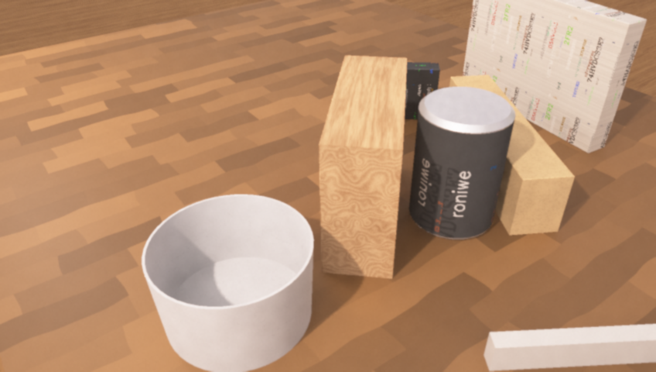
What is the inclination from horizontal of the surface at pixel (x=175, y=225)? 87°
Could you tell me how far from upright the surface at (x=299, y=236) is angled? 3°
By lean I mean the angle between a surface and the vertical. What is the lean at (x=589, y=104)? 0°
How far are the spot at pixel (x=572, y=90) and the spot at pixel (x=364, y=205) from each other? 31 centimeters
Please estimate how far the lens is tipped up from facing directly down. 55°
